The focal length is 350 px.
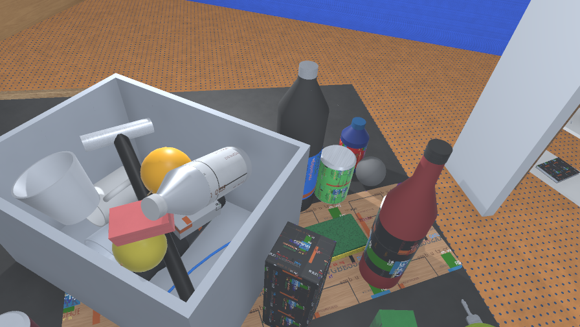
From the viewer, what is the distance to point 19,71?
2.287 meters

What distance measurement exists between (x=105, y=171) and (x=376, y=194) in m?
0.572

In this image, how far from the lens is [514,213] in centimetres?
170.3

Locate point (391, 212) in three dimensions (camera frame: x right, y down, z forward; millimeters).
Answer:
(146, 70, 495)

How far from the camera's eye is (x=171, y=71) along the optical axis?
2.428 meters

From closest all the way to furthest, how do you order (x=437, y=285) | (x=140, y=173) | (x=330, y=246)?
1. (x=330, y=246)
2. (x=140, y=173)
3. (x=437, y=285)

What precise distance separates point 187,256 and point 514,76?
145.9 cm

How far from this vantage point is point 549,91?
127.7 cm

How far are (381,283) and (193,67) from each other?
2250 mm

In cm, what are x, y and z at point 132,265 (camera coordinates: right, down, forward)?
(-21.9, 14.2, 48.1)

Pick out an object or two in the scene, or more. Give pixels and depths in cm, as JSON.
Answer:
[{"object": "block", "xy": [136, 224], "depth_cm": 46.0}, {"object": "cup", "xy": [63, 194], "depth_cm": 47.4}, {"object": "hammer", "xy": [140, 189], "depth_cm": 55.7}, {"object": "can", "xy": [334, 174], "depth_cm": 67.6}]

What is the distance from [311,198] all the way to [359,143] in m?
0.163

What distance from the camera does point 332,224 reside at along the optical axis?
67.4cm

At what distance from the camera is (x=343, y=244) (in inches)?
25.31

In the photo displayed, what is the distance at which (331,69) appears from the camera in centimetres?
261.0

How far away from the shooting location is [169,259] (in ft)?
1.774

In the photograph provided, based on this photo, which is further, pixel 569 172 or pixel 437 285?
pixel 569 172

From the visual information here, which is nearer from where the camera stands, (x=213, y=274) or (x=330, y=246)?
(x=213, y=274)
